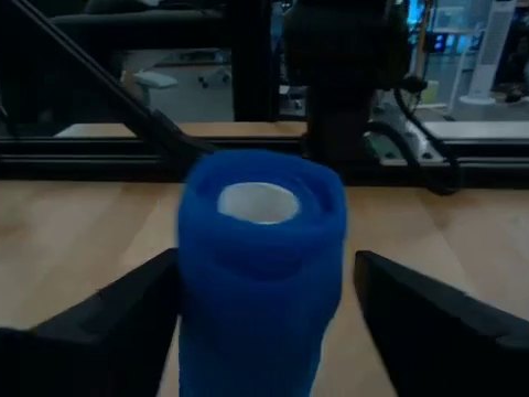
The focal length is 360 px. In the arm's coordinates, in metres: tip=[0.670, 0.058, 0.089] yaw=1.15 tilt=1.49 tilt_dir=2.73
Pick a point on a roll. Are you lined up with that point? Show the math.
Roll: at (263, 280)
Going straight down, the gripper lands at: (269, 260)
Offset right in the picture ≈ -0.003 m
Offset up in the picture ≈ -0.024 m
Picture right, in the arm's axes = (cos(yaw), sin(yaw)) = (cos(1.15), sin(1.15)) = (0.408, 0.913)
Picture up, in the arm's axes = (-sin(yaw), cos(yaw)) = (-0.913, 0.408)
Move = offset right × picture right + offset up × picture up = -0.003 × (0.408, 0.913) + (-0.024) × (-0.913, 0.408) = (0.021, -0.013) m
Target = tip + move = (0.670, 0.058) + (0.021, -0.013) = (0.691, 0.045) m
Length of the move = √(0.021² + (-0.013)²) = 0.025 m
Lined up (within 0.02 m)? 0.025 ≥ 0.02, so no
